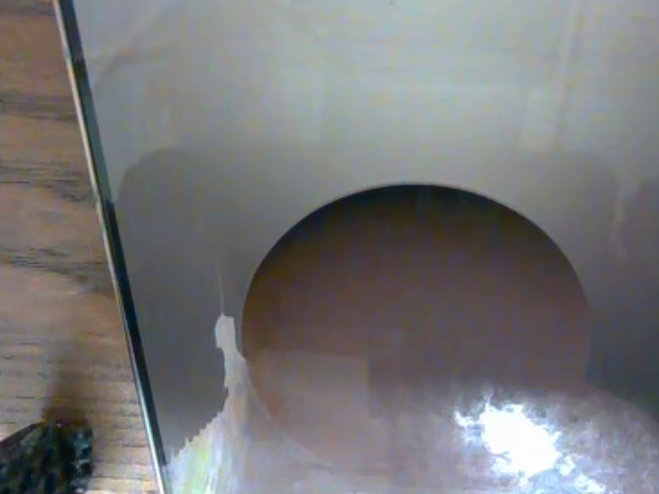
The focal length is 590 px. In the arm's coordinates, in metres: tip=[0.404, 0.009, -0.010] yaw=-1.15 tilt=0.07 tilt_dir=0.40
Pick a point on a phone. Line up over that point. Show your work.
Phone: pixel (430, 124)
Where the gripper would land: (374, 460)
Error right in the image ≈ 0.006 m
Error up in the image ≈ 0.055 m
Image right, in the arm's axes = (cos(yaw), sin(yaw)) = (cos(-1.15), sin(-1.15)) = (0.408, -0.913)
Image up, in the arm's axes = (-sin(yaw), cos(yaw)) = (0.913, 0.408)
Move = error right × image right + error up × image up = 0.006 × (0.408, -0.913) + 0.055 × (0.913, 0.408) = (0.053, 0.017) m
New position = tip + move = (0.404, 0.009) + (0.053, 0.017) = (0.457, 0.026) m
Length of the move = √(0.053² + 0.017²) = 0.056 m
Lined up before moving (within 0.02 m)? 0.056 ≥ 0.02, so no
